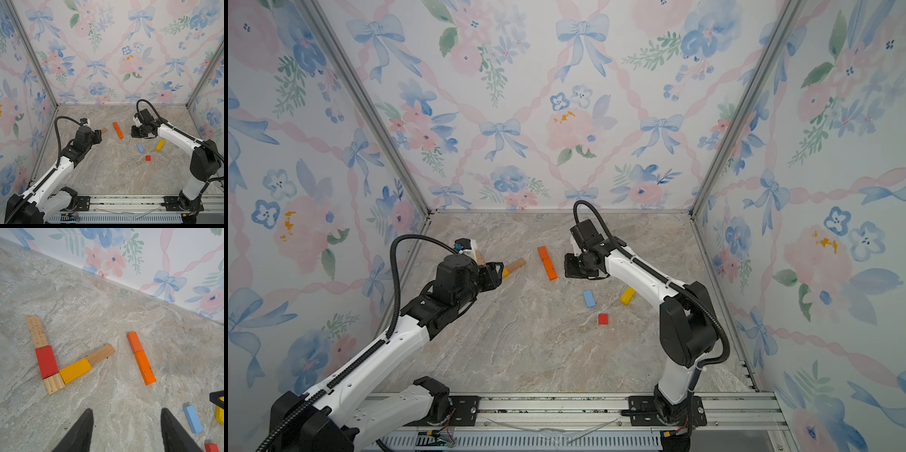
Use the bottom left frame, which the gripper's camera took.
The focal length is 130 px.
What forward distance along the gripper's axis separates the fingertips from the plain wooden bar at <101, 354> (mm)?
Roughly 203 mm.
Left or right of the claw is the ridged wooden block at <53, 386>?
Easy: left.
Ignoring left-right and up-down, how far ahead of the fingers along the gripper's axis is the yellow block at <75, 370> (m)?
Close to 0.151 m.
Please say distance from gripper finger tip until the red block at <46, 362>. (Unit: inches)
I estimate 8.9 in.
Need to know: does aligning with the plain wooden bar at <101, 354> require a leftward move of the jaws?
Yes
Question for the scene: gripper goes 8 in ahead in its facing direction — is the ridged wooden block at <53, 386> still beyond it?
No
